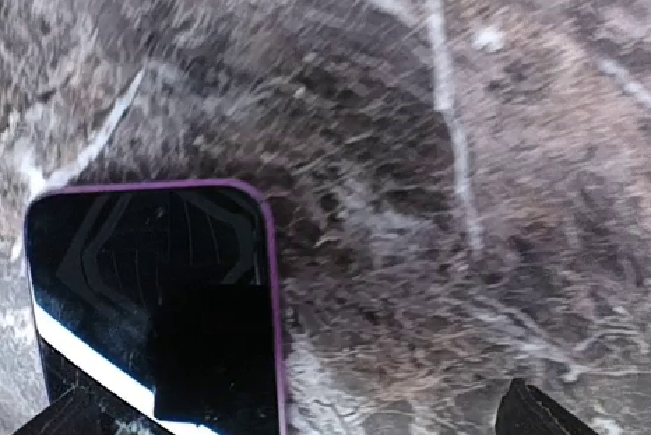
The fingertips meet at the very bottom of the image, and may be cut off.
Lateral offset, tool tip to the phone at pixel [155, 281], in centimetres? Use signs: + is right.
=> -3.7
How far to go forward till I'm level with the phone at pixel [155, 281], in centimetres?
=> 3.2
